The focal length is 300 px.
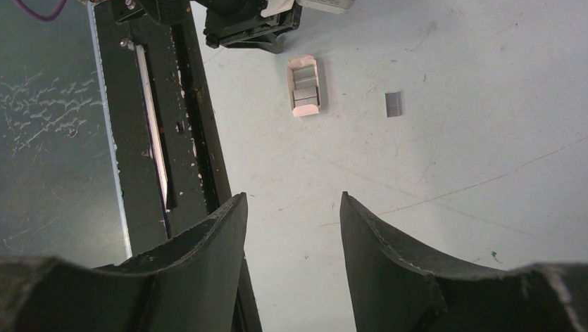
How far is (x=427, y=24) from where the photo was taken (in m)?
0.32

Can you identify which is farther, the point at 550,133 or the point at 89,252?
the point at 89,252

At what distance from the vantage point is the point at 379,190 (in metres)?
0.32

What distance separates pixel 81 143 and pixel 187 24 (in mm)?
227

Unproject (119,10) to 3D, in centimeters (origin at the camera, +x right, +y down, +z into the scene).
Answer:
(-24.7, -22.0, 42.8)

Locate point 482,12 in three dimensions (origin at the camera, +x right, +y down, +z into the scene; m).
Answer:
(0.191, -0.157, 0.304)

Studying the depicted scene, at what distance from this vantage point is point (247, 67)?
0.37 meters

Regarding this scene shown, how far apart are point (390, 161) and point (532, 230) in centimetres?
14.2

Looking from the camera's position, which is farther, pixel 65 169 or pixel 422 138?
pixel 65 169

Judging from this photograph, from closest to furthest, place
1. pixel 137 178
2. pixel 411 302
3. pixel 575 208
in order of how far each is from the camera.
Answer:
1. pixel 411 302
2. pixel 575 208
3. pixel 137 178

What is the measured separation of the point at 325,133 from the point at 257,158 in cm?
8.5

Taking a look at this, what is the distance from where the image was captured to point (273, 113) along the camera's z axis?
0.36 meters

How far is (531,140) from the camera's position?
283 mm

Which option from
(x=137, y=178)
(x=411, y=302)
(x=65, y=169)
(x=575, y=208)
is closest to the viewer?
(x=411, y=302)

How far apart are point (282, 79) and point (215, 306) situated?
30.6 cm

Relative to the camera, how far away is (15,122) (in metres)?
0.47

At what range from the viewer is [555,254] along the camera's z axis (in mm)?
270

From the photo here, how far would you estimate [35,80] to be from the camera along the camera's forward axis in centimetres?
46.8

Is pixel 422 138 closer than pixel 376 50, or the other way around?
pixel 422 138

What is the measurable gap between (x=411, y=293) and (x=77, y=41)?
0.56 m

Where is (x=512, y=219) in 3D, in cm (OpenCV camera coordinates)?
(20.6, 5.0, 28.2)

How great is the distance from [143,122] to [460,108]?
38.1 cm

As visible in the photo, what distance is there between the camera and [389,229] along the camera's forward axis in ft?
0.32
